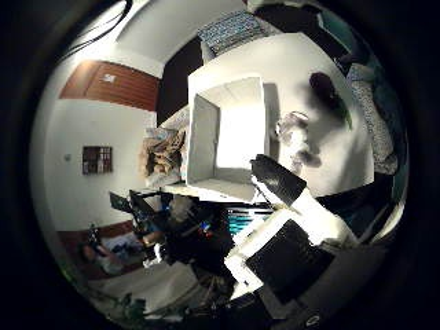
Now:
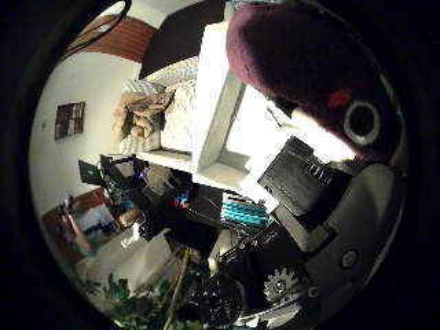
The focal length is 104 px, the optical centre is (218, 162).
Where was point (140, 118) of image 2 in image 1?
[161, 158]
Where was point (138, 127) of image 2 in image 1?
[159, 165]
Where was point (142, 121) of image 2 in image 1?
[162, 160]
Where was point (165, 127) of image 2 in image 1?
[182, 163]
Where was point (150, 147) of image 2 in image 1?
[171, 181]
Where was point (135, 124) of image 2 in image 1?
[157, 163]
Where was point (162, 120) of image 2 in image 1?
[179, 157]
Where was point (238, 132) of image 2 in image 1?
[223, 151]
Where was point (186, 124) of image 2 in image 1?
hidden
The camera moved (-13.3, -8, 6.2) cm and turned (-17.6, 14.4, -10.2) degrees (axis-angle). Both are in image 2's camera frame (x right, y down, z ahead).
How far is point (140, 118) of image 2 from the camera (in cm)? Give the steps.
In image 1: (161, 158)
Lens distortion: too large to triangulate
Depth ≈ 63.5 cm
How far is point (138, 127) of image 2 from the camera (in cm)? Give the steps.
In image 1: (159, 165)
Lens distortion: too large to triangulate
Depth ≈ 64.3 cm
